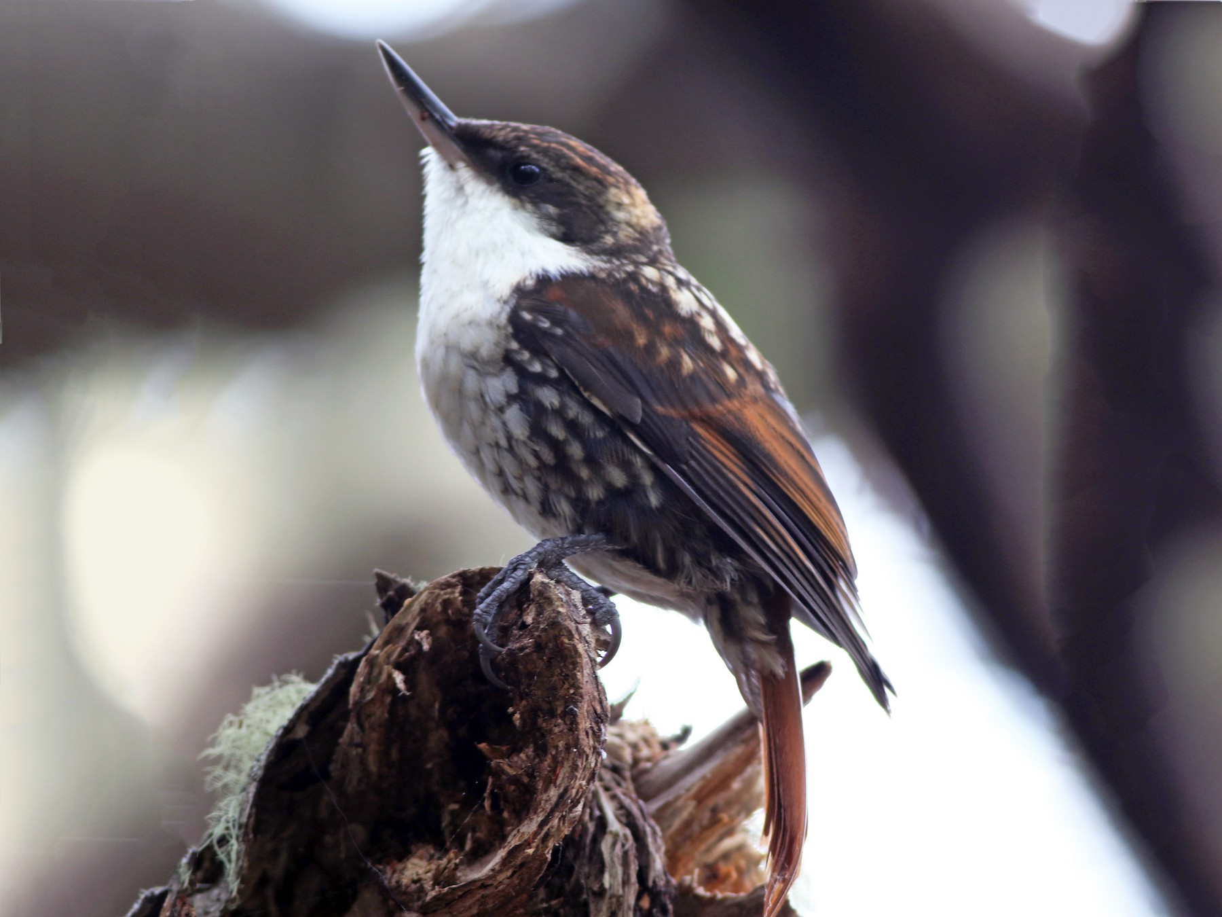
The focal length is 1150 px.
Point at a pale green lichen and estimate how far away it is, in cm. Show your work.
Pixel: (244, 762)
Edge pixels: (226, 884), (280, 676)
Size in pixels = sqrt((280 - 226)^2 + (884 - 676)^2) = 215 px
Real size: about 2.9 cm
Distance = focal length * real size / size in pixels = 1150 * 2.9 / 215 = 15.5 cm
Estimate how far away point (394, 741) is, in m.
0.134
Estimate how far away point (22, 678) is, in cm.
15.6
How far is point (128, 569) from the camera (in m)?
0.168
